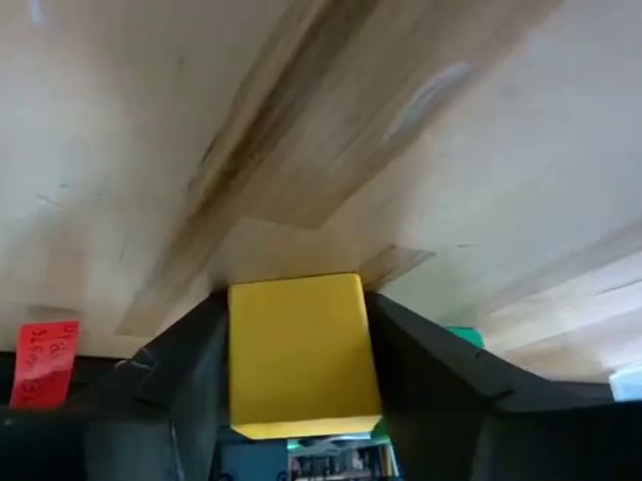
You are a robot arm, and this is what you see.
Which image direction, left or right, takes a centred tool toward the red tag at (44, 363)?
left
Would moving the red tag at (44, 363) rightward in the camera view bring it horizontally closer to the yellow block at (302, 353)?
yes
